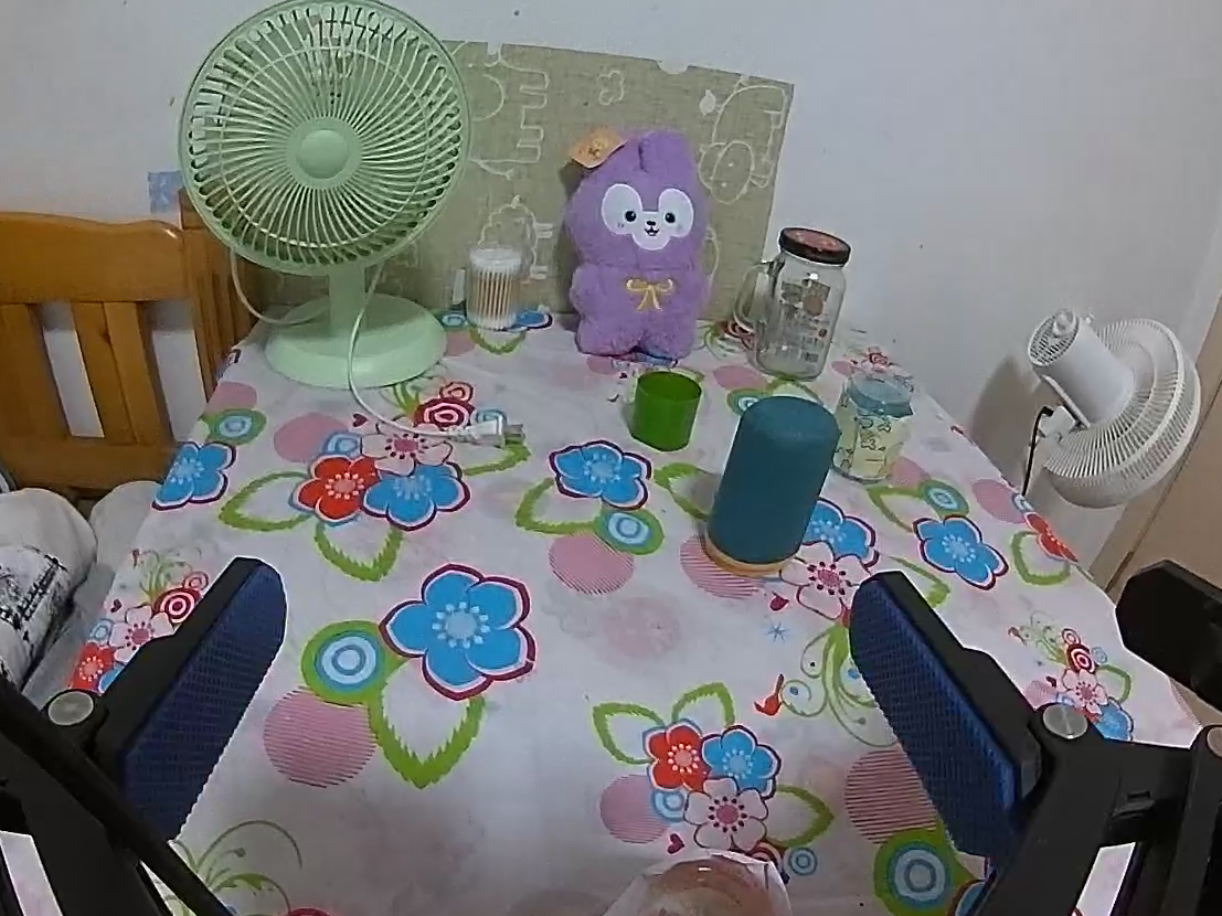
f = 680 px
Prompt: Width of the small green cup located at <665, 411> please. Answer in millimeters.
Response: 56

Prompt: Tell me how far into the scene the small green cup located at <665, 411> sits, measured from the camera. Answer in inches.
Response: 20

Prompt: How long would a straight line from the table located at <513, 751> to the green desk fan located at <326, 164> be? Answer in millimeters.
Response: 380

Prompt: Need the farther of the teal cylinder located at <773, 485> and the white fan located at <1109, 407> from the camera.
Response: white fan

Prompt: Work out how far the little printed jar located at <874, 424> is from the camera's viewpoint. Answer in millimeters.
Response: 487

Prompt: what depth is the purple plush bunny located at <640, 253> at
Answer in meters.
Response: 0.63

